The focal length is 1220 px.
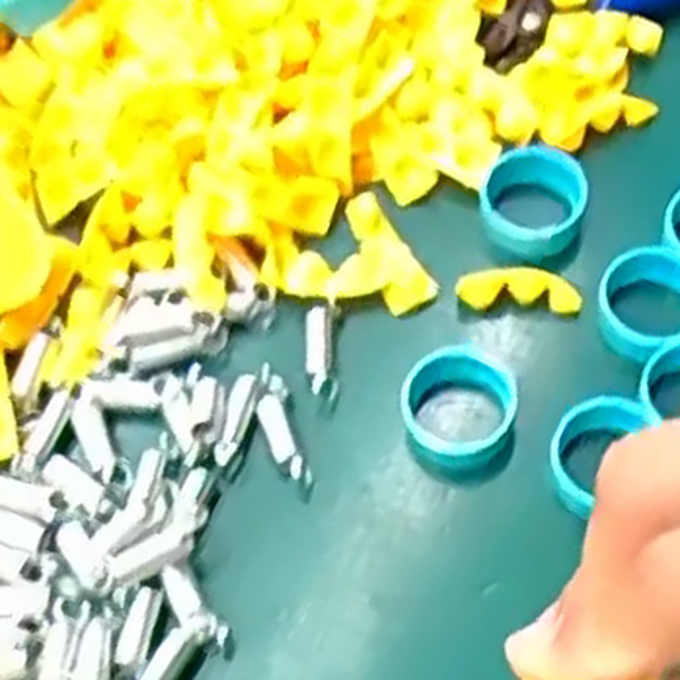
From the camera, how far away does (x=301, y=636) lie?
0.863ft

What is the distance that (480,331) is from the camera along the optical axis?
29.1 cm

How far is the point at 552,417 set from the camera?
0.282 metres

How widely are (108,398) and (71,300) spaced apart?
31 millimetres

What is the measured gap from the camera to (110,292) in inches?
11.80

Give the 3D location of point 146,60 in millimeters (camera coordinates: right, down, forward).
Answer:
(-46, -67, 302)

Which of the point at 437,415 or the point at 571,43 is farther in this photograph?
the point at 571,43

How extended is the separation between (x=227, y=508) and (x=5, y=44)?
138 millimetres

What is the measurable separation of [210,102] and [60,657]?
13.4cm

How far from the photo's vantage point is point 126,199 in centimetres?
30.7

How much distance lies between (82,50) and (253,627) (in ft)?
0.489

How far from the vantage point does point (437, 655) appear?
0.258m

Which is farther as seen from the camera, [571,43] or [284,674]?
[571,43]

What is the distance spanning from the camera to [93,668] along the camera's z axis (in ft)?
0.833

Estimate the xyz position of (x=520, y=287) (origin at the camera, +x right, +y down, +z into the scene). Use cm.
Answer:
(4.3, -1.3, 28.9)

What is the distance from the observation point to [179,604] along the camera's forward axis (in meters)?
0.261

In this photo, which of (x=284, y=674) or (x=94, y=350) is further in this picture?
(x=94, y=350)

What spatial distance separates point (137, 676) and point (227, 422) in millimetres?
59

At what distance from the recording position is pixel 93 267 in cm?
30.2

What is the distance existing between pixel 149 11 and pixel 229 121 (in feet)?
0.126

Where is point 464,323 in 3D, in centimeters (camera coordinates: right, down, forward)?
(3.0, -0.4, 29.3)
